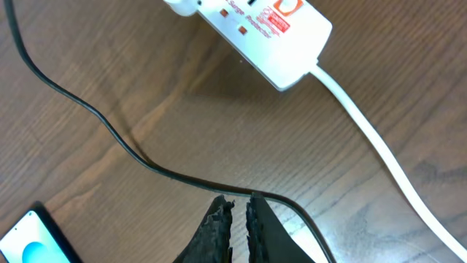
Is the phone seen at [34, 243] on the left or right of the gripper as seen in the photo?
left
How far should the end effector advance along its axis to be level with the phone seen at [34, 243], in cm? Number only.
11.0
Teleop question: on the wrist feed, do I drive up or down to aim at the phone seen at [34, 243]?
down
